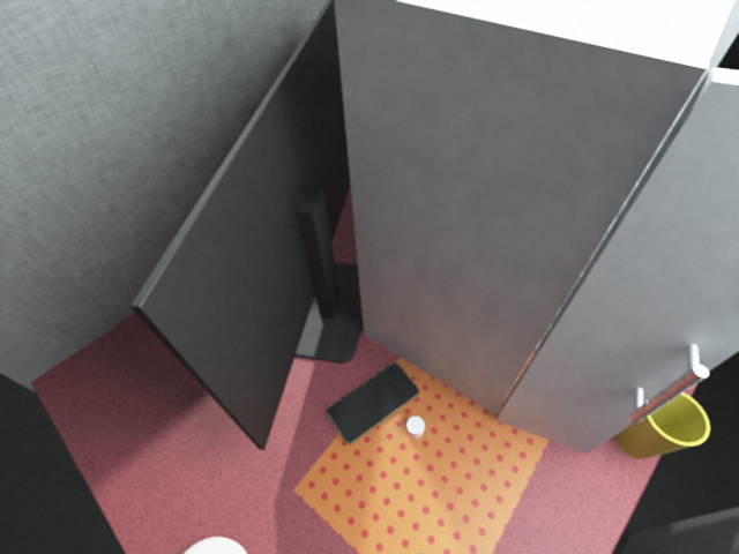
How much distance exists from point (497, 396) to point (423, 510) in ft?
0.633

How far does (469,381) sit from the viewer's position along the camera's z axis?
62.9cm

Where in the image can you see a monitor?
(266,248)

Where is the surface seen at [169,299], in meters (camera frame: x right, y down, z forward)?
(-0.151, 0.017, 0.307)

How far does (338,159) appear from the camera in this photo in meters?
0.762

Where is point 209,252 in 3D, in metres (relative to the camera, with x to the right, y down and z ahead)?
(-0.139, -0.022, 0.355)

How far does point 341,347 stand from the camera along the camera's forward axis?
72.5 cm

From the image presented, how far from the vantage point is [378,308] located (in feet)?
2.115

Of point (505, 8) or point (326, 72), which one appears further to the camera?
point (326, 72)

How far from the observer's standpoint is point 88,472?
0.622m

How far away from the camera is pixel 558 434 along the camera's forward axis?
599mm

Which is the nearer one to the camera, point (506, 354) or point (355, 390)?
point (506, 354)

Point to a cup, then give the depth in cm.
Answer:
(672, 423), 57.9 cm

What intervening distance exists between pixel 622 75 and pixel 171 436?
28.51 inches

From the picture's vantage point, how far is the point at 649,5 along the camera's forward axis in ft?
0.907

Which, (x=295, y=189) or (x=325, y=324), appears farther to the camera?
(x=325, y=324)

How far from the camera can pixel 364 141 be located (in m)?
0.412

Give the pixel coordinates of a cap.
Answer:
[415,427]

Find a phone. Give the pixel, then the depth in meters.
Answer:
(372,403), 0.664 meters

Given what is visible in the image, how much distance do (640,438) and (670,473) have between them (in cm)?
109.7

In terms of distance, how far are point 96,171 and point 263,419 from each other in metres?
0.443
